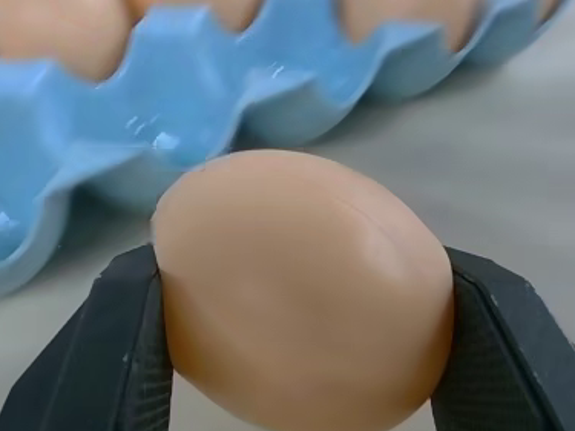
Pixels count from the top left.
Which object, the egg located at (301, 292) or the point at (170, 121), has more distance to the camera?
The point at (170, 121) is the more distant one.

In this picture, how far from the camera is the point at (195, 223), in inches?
I'd estimate 3.3 in.

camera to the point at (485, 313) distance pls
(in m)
That's 0.074 m.

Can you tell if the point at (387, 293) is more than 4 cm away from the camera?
Yes.

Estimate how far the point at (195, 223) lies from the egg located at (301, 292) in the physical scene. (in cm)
I get 1.8 cm.

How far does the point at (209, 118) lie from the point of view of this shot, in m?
Approximately 0.166 m.

